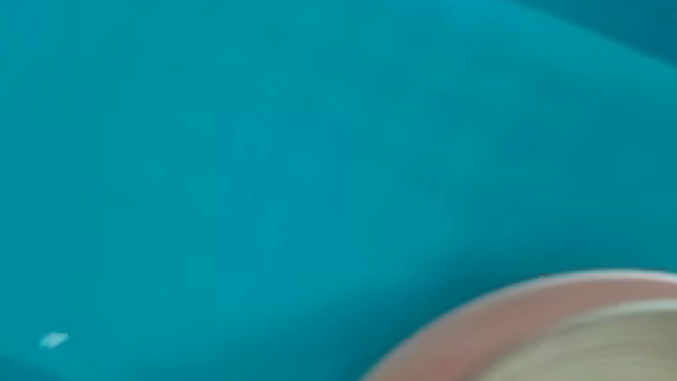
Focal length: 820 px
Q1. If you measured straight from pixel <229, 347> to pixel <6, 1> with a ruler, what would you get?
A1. approx. 12.0 cm

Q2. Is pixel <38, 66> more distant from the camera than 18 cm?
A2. yes

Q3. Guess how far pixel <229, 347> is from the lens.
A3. approx. 19.6 cm

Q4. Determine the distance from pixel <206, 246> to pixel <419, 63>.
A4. approx. 7.1 cm

